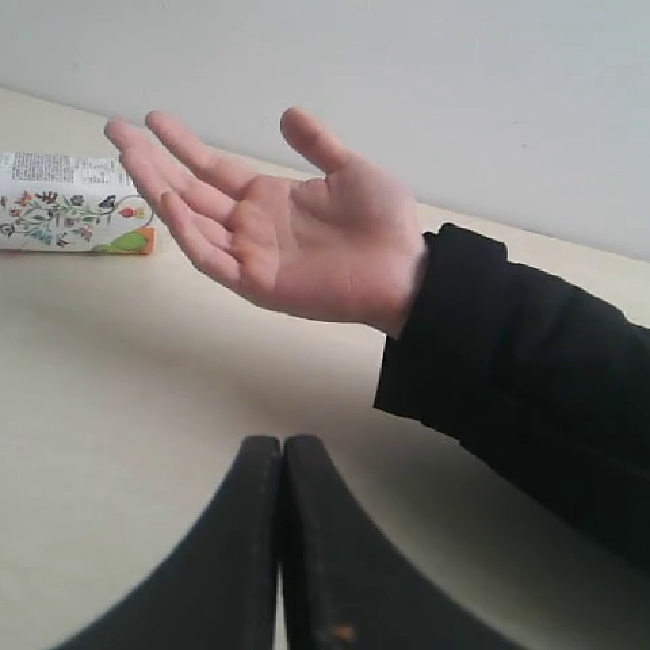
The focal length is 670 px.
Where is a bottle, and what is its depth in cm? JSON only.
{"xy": [7, 202], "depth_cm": 44.6}
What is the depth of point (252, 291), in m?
0.32
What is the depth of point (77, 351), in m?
0.41
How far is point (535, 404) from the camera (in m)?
0.28
